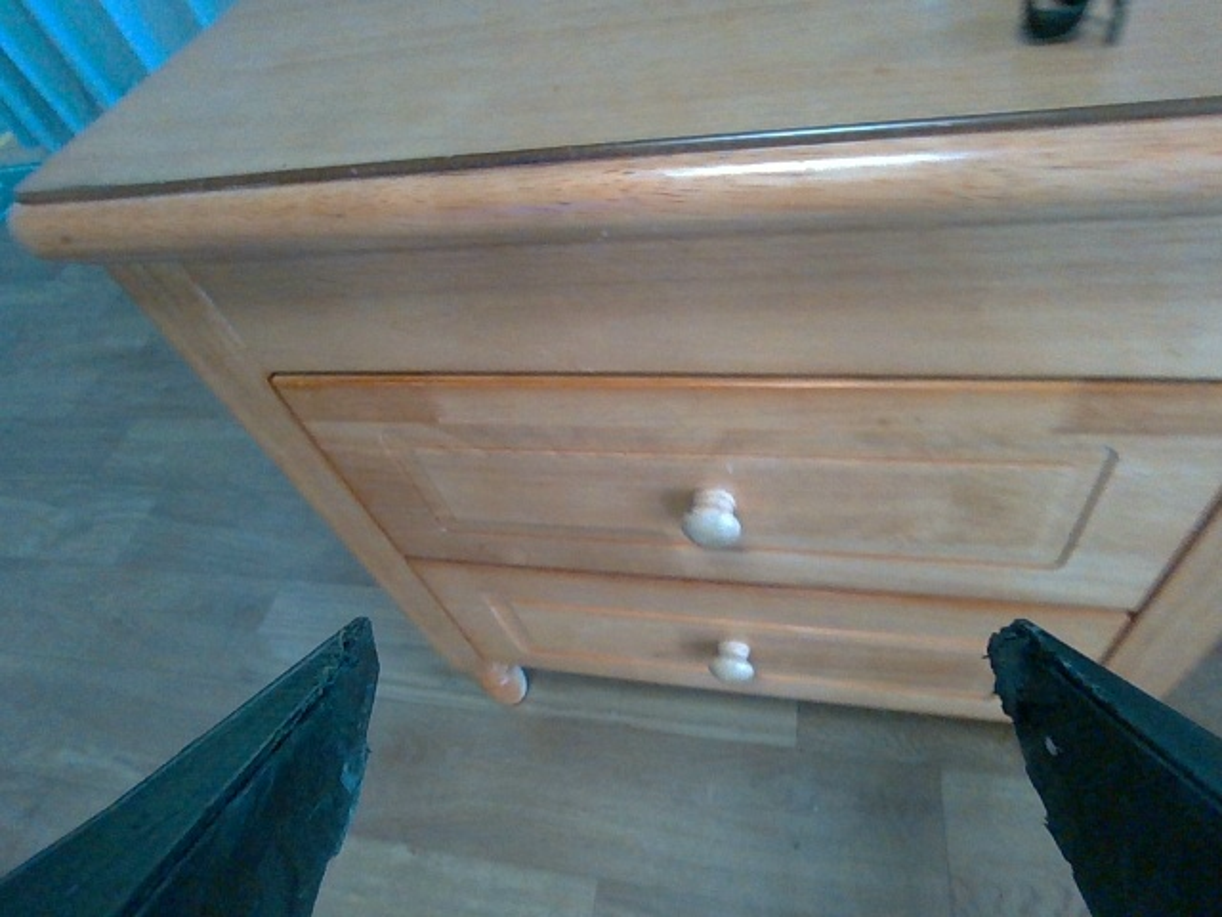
In standard image coordinates, is the x value of the top drawer at [1028, 491] greater than half the image width?
Answer: yes
Someone directly behind the camera, looking where it looks, wants to face the top drawer at [1028, 491]. Should they turn right or left?
Answer: right
